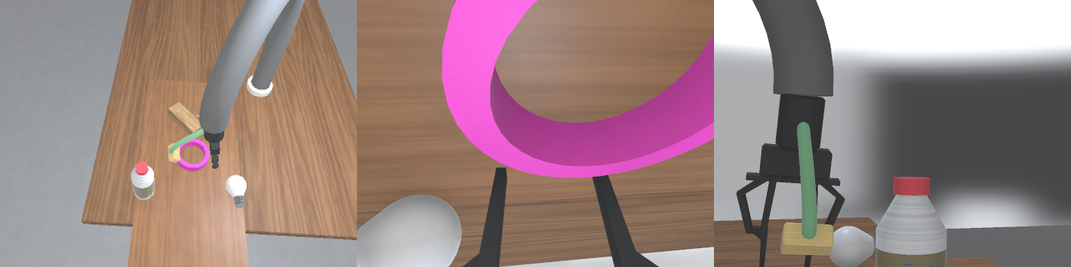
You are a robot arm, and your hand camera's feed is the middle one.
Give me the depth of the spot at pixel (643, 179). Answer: approx. 17.3cm
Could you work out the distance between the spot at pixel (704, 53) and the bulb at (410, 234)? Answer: approx. 16.2cm
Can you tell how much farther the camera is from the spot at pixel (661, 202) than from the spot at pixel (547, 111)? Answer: approx. 13.4cm
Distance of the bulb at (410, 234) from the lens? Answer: approx. 12.3cm
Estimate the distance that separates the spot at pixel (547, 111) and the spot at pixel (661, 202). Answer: approx. 20.3cm
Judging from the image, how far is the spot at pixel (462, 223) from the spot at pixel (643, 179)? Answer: approx. 18.1cm
